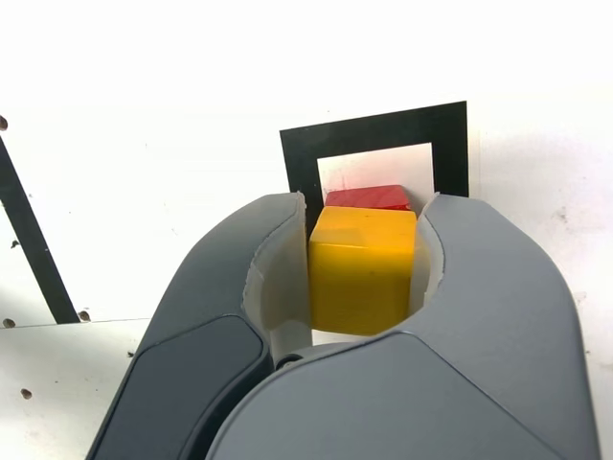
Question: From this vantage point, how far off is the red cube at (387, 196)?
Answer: About 18.8cm.

